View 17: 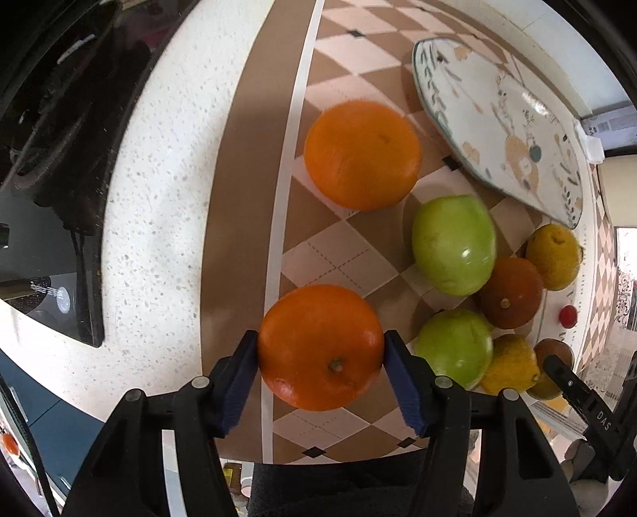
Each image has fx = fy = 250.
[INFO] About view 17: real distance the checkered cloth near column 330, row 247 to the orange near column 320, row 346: 7.1 cm
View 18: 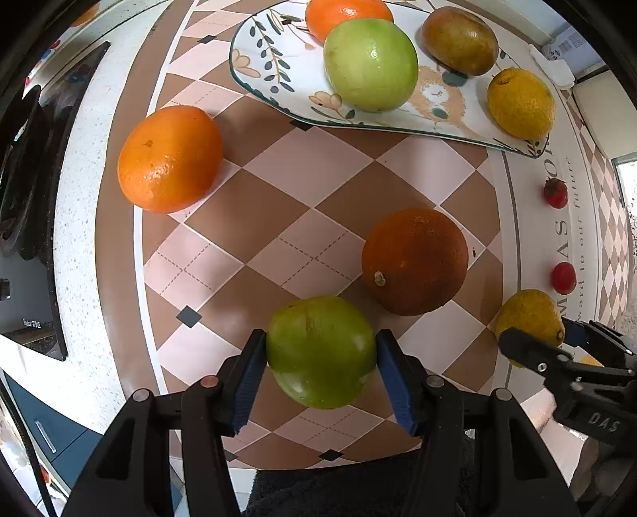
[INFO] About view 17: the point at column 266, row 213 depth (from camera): 14.1 cm
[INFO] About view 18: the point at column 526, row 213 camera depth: 15.1 cm
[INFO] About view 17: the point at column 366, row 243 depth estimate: 15.1 cm
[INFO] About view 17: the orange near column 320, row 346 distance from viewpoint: 9.4 cm
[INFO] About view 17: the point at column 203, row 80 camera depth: 12.5 cm
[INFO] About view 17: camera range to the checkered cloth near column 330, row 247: 14.8 cm
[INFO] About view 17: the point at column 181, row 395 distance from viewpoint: 6.2 cm
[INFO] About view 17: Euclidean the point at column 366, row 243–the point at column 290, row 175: 6.4 cm
